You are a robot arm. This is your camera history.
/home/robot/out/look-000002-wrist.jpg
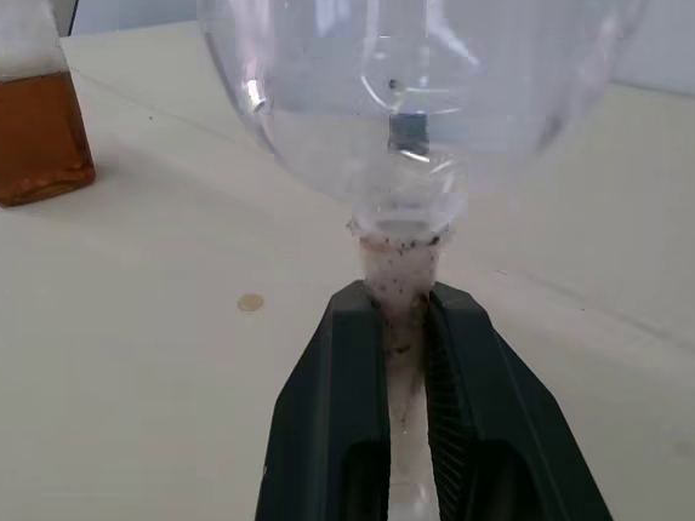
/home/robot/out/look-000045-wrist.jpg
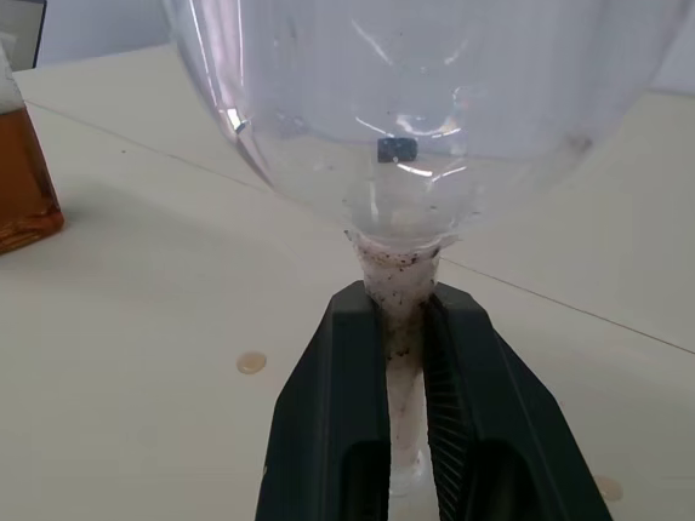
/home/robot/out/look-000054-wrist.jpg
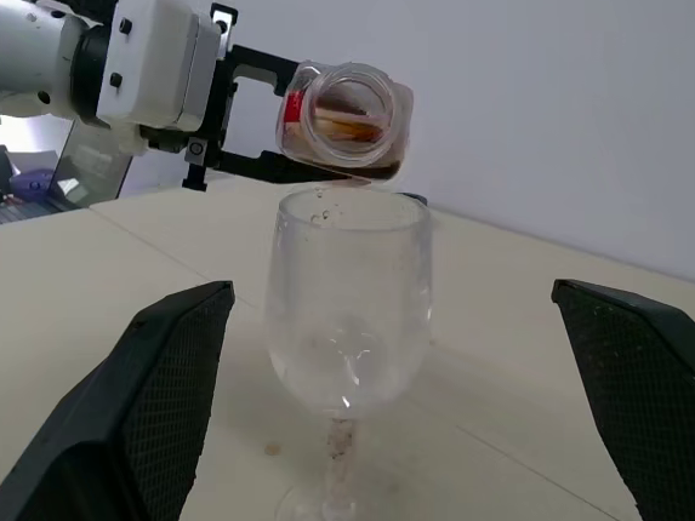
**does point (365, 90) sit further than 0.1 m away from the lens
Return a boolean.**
true

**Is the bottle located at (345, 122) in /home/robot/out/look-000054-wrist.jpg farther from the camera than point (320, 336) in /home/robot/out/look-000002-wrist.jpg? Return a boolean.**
true

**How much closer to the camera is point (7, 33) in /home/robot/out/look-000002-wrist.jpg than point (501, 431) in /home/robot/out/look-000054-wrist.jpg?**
0.108 m

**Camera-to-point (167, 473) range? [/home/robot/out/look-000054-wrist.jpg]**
about 0.068 m

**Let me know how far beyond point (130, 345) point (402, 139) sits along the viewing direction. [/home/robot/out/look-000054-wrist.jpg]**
about 0.123 m

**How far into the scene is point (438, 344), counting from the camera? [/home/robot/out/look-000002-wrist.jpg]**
about 0.075 m

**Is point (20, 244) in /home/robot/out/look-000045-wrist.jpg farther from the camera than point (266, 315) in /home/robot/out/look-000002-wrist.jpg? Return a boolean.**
true

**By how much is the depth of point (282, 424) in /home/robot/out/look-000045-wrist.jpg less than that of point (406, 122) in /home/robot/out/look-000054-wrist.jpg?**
0.128 m

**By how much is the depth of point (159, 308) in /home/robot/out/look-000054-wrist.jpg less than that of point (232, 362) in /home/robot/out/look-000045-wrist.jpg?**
0.094 m

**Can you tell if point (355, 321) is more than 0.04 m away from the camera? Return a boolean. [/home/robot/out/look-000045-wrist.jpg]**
true

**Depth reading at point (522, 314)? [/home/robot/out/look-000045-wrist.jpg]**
about 0.194 m

